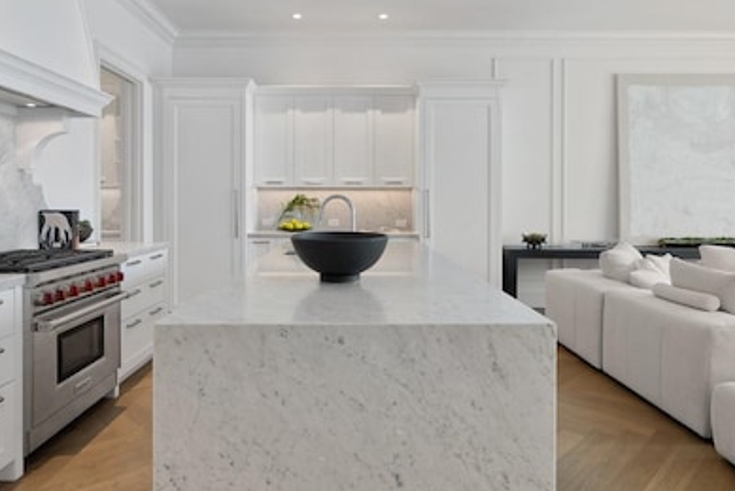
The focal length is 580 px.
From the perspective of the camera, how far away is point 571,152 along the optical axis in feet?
20.0

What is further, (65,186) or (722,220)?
(722,220)

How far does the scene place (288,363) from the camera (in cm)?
128

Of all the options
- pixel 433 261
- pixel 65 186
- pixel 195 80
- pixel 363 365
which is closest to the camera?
pixel 363 365

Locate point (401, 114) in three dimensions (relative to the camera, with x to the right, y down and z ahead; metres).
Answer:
(0.34, -1.33, 5.77)

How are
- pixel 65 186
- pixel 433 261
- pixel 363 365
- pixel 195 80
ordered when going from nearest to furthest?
pixel 363 365
pixel 433 261
pixel 65 186
pixel 195 80

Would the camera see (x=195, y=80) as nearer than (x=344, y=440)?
No

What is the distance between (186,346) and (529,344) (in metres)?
0.73

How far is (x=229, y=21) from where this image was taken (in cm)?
551

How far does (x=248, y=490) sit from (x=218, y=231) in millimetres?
4404

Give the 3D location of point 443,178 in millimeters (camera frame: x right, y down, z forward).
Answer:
(726, -657, 5596)

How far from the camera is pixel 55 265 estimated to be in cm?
272

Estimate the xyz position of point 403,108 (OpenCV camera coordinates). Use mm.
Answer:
(359, -1384, 5770)

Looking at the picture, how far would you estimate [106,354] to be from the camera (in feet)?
10.7

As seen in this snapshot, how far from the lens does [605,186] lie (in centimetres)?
612

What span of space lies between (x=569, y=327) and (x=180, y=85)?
4021 mm

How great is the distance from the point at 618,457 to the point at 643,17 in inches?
172

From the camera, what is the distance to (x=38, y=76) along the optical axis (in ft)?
8.76

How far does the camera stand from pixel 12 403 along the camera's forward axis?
2480 millimetres

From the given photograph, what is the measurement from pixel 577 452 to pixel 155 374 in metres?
2.35

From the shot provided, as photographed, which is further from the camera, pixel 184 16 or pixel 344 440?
pixel 184 16

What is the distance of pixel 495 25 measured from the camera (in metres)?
5.77

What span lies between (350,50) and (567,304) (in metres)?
3.33
